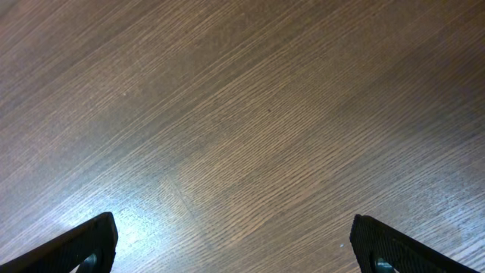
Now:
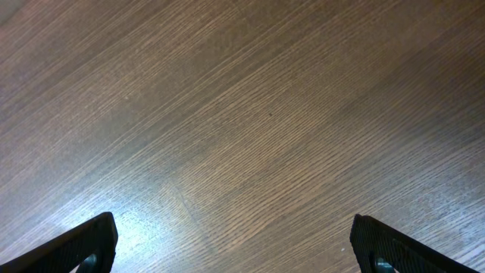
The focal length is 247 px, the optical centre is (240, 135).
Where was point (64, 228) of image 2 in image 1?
[62, 225]
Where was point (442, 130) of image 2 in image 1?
[441, 126]
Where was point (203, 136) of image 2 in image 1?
[201, 133]
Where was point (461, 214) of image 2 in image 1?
[460, 210]
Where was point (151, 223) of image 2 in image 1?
[149, 220]
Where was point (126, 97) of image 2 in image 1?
[124, 93]
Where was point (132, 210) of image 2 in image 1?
[130, 207]
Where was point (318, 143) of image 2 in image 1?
[317, 139]
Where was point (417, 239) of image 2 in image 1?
[416, 235]
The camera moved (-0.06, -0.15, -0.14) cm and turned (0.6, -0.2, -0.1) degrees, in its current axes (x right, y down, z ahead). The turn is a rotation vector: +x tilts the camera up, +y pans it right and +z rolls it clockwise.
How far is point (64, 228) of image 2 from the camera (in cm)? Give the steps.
Match in image 1: (62, 225)
Lens distortion: small
With the camera's turn undone = (62, 225) rotated by (-0.6, 0.2, 0.1) degrees = (62, 227)
Parallax in x = 62 - 64 = -2 px, too small to triangulate
Depth by eye ~ 28.5 cm
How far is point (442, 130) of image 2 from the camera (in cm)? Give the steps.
Match in image 1: (441, 126)
Lens distortion: small
With the camera's turn undone = (441, 126) rotated by (-0.6, 0.2, 0.1) degrees = (442, 129)
Parallax in y = 129 - 130 = -1 px, too small to triangulate
Depth by eye ~ 23.2 cm
